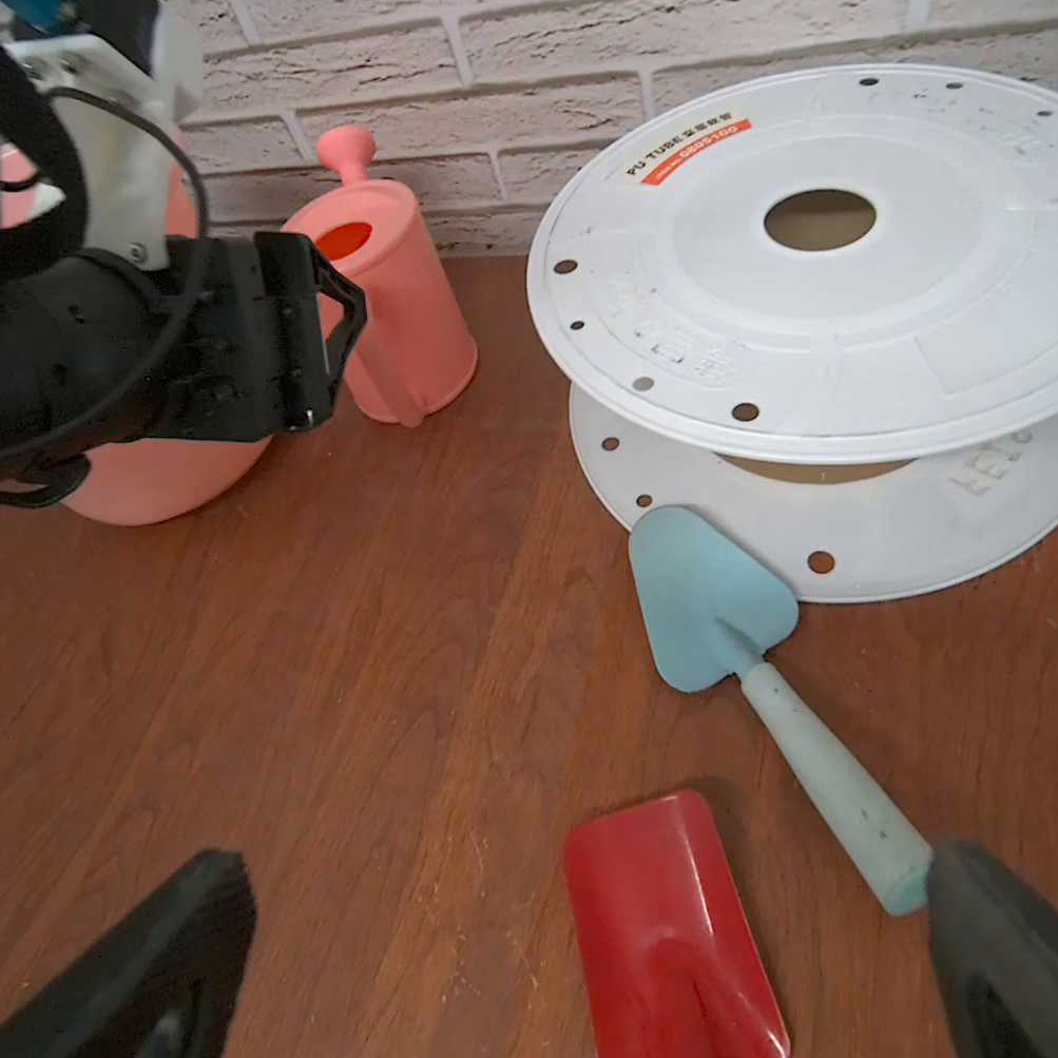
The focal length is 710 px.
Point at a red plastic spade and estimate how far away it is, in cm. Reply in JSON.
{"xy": [691, 1028], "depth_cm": 25.8}
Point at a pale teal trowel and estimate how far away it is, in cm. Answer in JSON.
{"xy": [719, 611], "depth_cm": 34.4}
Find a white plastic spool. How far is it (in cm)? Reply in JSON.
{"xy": [944, 343], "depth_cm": 29.3}
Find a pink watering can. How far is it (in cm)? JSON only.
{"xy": [409, 369], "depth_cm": 46.1}
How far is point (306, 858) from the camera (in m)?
0.33
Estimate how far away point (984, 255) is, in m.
0.32
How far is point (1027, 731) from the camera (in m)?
0.29
